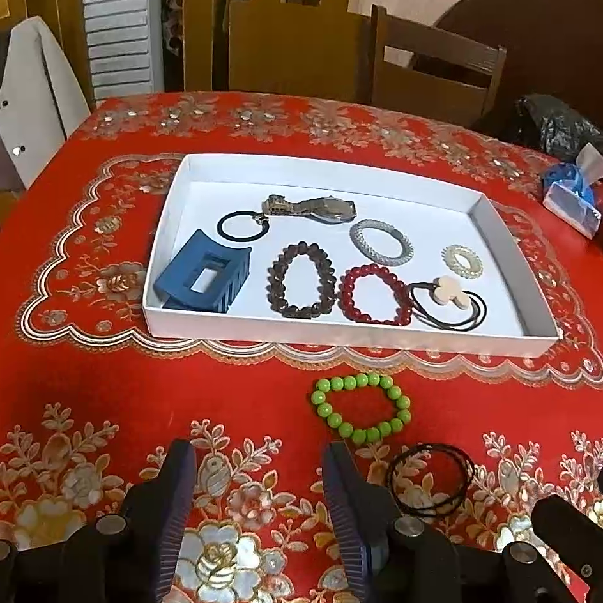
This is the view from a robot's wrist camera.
### If the blue clip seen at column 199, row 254 were pushed sideways toward the image's nearest edge, would it go right or left?
left

### Was the camera aimed too far left to have the white tray seen at column 437, row 214 centred?
yes

### Would the centre of the photo get closer to the white tray seen at column 437, row 214 if the white tray seen at column 437, row 214 were nudged slightly leftward?
yes

